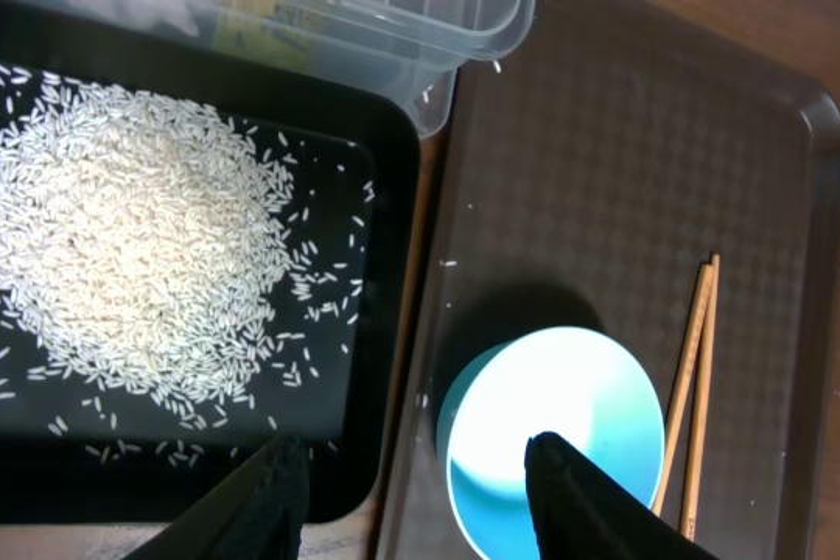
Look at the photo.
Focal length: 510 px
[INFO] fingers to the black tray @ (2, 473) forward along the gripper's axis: 8 cm.
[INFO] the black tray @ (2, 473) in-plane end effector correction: Left by 17 cm, then down by 9 cm.
